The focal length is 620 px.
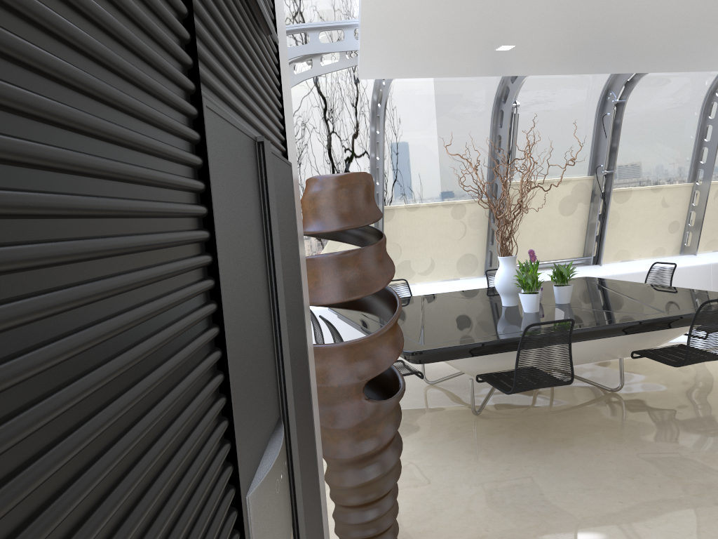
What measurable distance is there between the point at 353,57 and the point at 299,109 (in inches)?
49.1

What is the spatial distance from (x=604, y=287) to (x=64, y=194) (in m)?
6.22

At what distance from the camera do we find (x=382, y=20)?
4080 millimetres

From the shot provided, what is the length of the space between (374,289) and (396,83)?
4758mm

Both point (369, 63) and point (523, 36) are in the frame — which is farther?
point (369, 63)

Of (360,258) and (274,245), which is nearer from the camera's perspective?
(274,245)

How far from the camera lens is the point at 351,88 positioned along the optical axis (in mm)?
6846

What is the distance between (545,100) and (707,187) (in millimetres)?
2733

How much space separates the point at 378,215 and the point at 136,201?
226cm

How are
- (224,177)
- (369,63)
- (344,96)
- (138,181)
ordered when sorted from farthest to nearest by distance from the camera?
(344,96), (369,63), (224,177), (138,181)

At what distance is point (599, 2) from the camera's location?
408 cm

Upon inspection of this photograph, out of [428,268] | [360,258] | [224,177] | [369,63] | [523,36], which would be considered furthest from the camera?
[428,268]

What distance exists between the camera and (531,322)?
4574 millimetres

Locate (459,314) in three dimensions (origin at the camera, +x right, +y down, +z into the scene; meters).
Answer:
(0.83, 0.37, 5.15)

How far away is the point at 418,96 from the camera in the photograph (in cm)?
714

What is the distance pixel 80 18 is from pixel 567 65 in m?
6.11

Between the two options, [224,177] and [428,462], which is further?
[428,462]

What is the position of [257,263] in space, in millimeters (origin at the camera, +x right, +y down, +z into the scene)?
(-182, -11, 1119)

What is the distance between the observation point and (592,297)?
5.52m

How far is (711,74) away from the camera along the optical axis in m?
7.95

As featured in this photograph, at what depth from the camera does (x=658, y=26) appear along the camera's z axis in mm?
4773

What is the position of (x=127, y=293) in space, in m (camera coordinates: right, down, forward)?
(-0.19, 0.02, 0.52)

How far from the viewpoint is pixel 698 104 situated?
8251 mm
